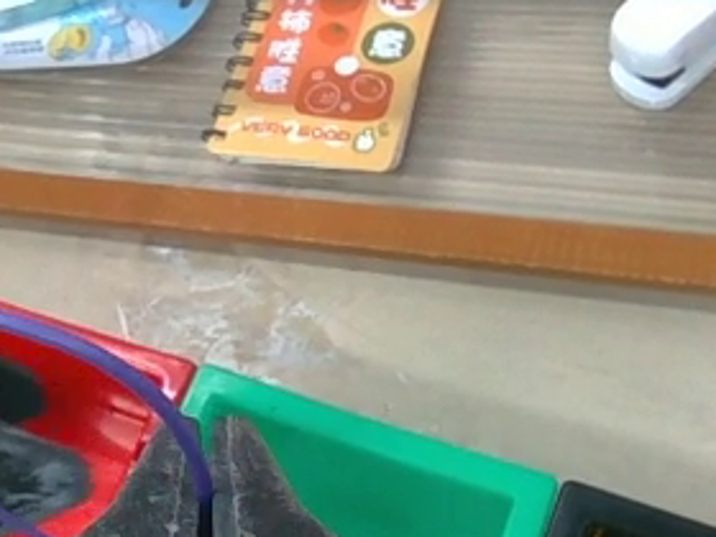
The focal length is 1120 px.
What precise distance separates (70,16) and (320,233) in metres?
0.183

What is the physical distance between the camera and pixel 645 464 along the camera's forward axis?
15.84 inches

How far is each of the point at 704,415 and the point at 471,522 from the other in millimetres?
105

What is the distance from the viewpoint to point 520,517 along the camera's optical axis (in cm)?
32.2

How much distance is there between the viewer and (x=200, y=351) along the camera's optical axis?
0.458m

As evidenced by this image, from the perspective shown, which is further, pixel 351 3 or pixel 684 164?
pixel 351 3

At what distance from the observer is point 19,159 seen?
0.522 m

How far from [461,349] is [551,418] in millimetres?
43

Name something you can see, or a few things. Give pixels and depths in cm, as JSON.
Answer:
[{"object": "notebook", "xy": [331, 70], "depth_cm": 47.2}, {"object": "stapler", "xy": [712, 16], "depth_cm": 41.4}]

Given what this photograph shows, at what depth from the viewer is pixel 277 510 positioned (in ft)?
0.345

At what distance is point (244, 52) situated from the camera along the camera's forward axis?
486 mm

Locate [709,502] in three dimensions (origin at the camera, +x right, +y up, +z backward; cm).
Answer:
(11.8, -8.0, -39.2)

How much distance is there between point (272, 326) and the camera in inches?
17.98

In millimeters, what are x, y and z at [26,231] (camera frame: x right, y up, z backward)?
(-155, 17, -504)

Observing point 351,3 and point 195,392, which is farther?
point 351,3

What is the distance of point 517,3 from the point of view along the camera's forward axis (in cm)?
50.0

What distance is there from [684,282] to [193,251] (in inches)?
7.88

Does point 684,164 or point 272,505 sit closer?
point 272,505
